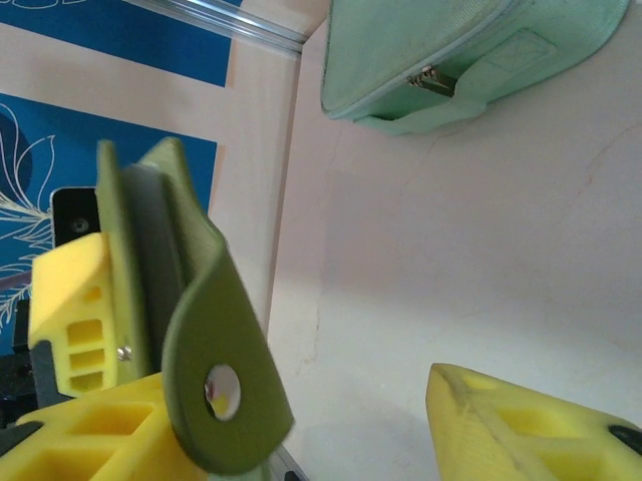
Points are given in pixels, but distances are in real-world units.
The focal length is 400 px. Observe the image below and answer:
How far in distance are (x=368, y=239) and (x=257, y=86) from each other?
1.576 feet

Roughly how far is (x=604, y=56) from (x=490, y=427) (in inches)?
10.81

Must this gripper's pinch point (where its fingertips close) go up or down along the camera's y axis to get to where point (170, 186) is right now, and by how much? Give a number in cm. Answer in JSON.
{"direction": "up", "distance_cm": 4.7}

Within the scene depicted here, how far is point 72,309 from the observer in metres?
0.123

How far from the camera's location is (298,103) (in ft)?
2.433

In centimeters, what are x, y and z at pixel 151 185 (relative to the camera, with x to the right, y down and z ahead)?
(-4.1, -1.4, 9.7)

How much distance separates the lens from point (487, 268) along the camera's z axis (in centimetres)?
30.3

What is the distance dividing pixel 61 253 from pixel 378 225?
13.70 inches

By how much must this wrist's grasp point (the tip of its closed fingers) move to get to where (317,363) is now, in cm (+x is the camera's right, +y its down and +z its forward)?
(-0.4, 13.3, 44.1)

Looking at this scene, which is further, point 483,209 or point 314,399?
point 314,399

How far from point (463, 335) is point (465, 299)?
0.029 metres

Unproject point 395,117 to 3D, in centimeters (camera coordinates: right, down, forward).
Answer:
(6.9, -11.1, 35.4)

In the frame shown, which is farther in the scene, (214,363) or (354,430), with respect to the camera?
(354,430)

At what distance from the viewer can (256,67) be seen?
783mm

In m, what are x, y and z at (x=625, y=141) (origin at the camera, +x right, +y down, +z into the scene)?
(0.177, -0.057, 0.225)

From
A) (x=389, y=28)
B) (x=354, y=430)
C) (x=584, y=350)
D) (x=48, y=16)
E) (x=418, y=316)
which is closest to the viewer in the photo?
(x=584, y=350)

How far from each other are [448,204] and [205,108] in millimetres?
552

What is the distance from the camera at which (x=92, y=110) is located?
0.652m

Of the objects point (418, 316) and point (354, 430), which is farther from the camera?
point (354, 430)

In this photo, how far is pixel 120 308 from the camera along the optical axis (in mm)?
116

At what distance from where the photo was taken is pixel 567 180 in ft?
0.831

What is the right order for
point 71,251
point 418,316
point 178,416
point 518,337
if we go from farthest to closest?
1. point 418,316
2. point 518,337
3. point 71,251
4. point 178,416

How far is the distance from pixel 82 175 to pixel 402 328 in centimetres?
56.9

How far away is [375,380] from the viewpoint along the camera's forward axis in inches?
16.20

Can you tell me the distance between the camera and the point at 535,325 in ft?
0.854

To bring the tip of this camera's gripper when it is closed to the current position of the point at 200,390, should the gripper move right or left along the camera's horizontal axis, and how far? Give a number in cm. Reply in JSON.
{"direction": "left", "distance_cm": 2.6}

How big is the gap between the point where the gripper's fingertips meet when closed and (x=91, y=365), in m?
0.089
